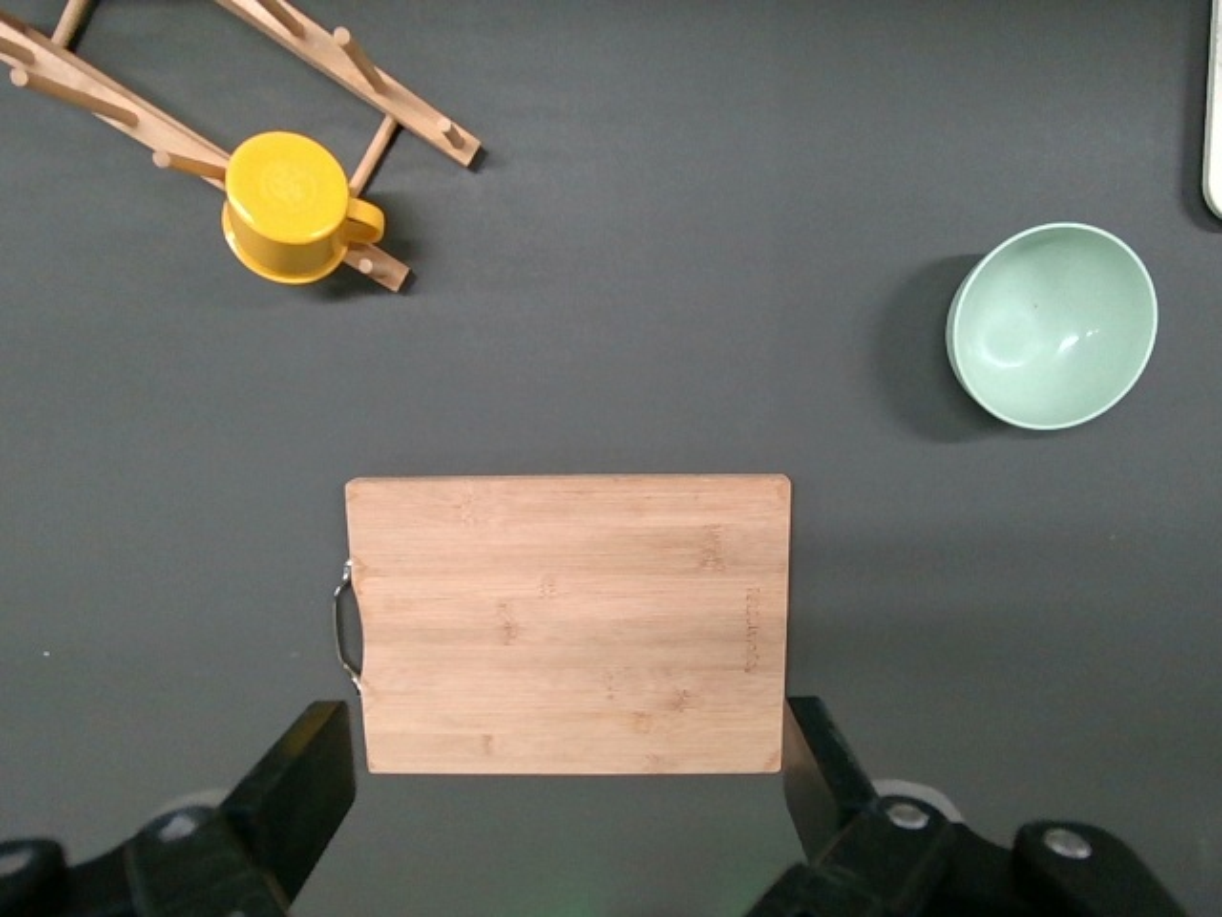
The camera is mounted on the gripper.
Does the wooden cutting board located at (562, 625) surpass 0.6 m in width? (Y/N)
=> N
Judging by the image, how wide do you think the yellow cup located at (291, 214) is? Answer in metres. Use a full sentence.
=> The yellow cup located at (291, 214) has a width of 0.091 m.
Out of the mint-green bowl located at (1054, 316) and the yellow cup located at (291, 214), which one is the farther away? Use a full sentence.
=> Comparing how far the mint-green bowl located at (1054, 316) and the yellow cup located at (291, 214) are from the camera, the farther is the mint-green bowl.
